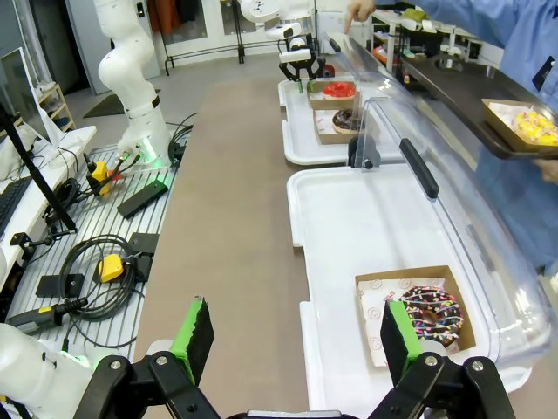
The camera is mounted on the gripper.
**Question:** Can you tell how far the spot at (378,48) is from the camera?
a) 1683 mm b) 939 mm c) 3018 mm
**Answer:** c

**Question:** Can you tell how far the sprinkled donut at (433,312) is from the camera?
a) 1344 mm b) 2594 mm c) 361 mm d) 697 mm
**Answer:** c

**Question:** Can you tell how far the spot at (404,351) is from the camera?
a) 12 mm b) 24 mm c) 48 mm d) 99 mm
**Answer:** d

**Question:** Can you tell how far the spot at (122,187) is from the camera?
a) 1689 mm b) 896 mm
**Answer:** b

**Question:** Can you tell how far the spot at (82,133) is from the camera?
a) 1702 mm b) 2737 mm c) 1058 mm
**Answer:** c

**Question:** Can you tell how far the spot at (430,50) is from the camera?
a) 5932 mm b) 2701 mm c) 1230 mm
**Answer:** b

